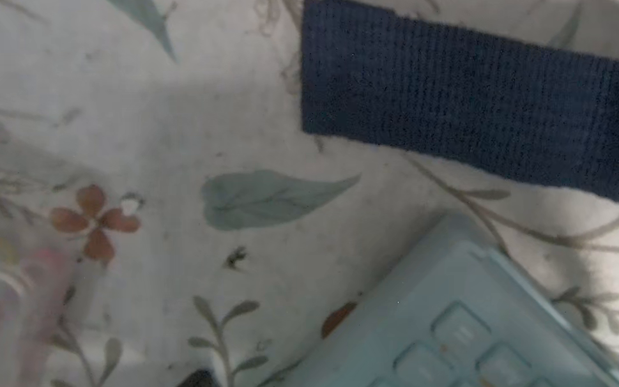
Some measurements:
Distance of the point at 61,357 from the lens? Use inches. Return JSON.
=> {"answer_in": 5}
From the camera, how far is the flat light blue calculator near 479,361? Use inches. Return JSON.
=> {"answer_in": 3}
Looking at this photo, what's the depth of the point at 405,369? Use inches. Return JSON.
=> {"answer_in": 4}
How much distance separates the camera from the point at 24,143? Use inches. Return JSON.
=> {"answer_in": 4}
i need the depth for the point at 249,108
Use inches. Return JSON.
=> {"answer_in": 4}
Please estimate how far the flat light blue calculator near 479,361 lies from the point at 24,143. Use inches. Return JSON.
=> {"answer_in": 4}
